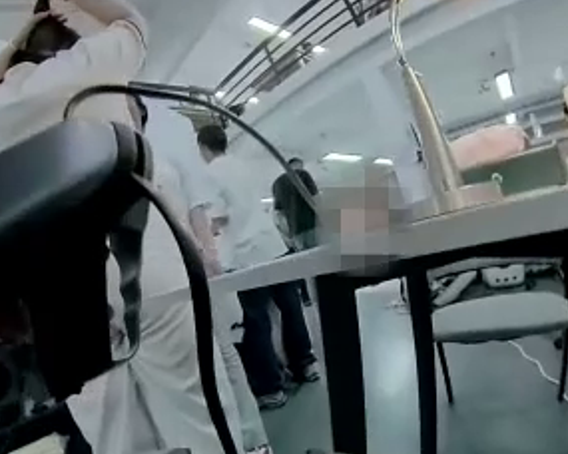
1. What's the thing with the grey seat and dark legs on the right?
It's a chair.
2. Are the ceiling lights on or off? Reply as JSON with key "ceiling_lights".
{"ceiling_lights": "on"}
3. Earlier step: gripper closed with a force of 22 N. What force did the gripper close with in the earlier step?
The gripper closed with a force of 22 N.
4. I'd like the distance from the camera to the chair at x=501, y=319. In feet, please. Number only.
2.3
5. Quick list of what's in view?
I can see several people standing, a table, a chair, black cables, a metallic post on the tabletop, ceiling lights and a pixelated patch.
